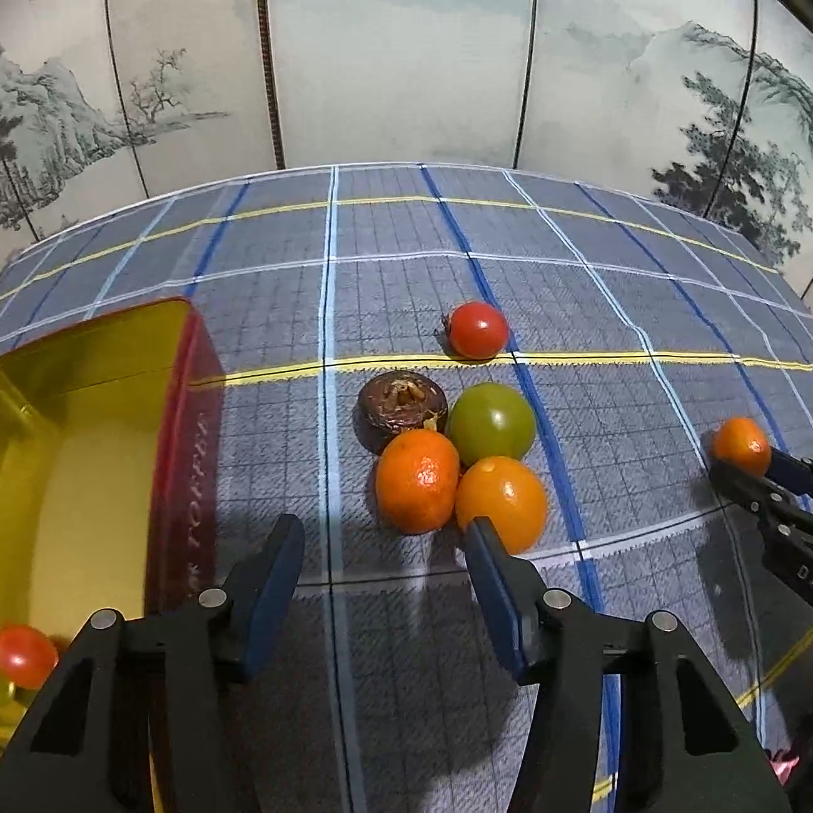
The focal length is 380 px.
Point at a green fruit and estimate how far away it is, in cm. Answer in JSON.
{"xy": [491, 421], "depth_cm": 14.3}
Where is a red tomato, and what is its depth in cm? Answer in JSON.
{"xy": [476, 328], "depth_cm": 18.3}
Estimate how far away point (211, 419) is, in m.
0.164
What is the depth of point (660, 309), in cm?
23.7
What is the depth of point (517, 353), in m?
0.204
